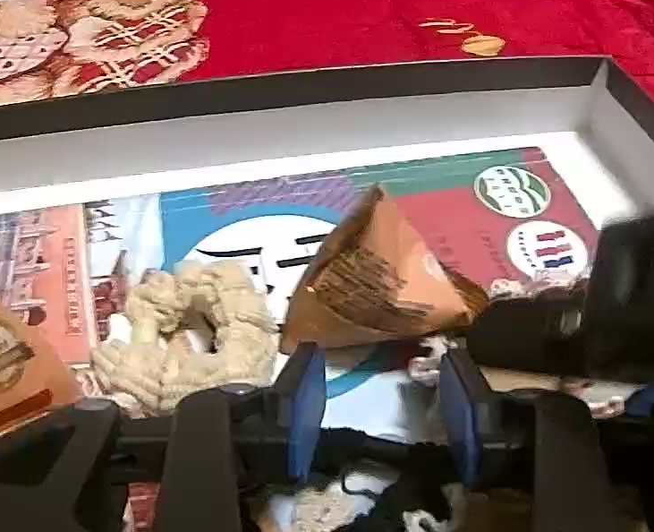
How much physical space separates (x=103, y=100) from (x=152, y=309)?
97 millimetres

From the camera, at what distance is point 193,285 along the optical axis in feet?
0.629

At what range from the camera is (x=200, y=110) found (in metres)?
0.251

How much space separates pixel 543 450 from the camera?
0.084 m

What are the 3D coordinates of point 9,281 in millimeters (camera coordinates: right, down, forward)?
(-112, 8, 217)

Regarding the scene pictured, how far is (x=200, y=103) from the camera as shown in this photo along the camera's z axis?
25.0 centimetres

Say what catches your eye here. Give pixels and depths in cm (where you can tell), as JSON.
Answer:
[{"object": "cream crocheted ring", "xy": [183, 324]}, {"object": "orange snack packet", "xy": [376, 279], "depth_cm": 18.0}, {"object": "shallow black-rimmed box", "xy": [239, 89], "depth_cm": 25.1}]

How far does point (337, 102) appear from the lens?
25.9cm

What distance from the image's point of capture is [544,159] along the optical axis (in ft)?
0.879

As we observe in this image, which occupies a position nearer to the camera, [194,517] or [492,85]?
[194,517]

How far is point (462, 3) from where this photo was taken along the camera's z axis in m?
0.381

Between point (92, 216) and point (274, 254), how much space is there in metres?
0.072

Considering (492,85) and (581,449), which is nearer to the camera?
(581,449)

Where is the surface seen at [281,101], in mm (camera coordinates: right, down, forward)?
(-18, -64, 255)

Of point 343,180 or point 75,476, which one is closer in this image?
point 75,476

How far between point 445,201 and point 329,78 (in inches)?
2.62

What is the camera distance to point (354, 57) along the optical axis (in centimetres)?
33.2

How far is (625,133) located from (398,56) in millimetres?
126
